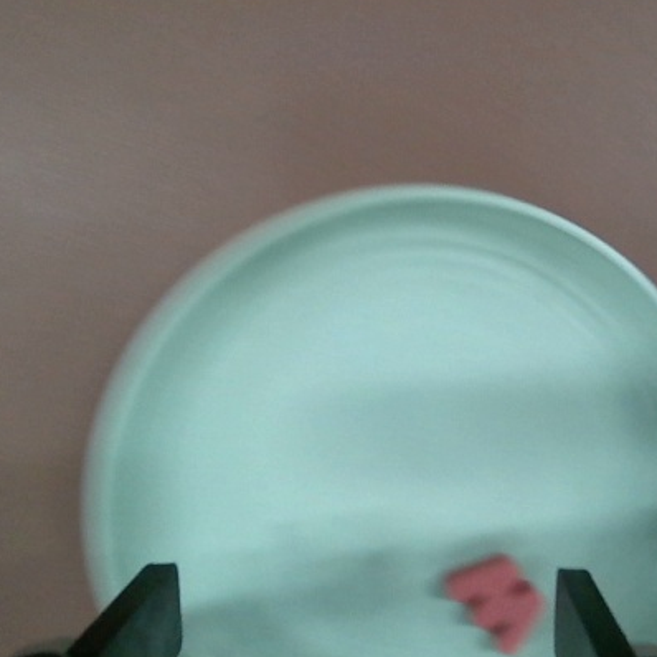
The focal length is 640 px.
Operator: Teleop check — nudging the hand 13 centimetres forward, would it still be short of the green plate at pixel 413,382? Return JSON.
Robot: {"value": false}
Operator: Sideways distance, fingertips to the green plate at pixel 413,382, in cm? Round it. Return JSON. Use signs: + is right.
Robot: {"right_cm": 1}
